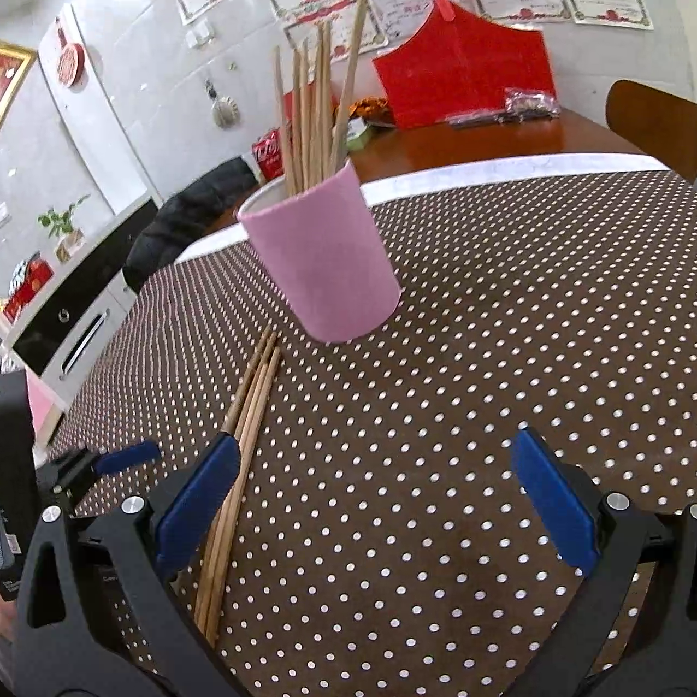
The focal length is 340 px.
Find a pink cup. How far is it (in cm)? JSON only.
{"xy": [318, 242], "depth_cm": 18.9}
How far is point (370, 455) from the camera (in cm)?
17.3
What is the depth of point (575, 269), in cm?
21.0
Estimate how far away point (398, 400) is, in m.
0.19
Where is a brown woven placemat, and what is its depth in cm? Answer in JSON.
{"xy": [603, 312], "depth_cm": 17.7}
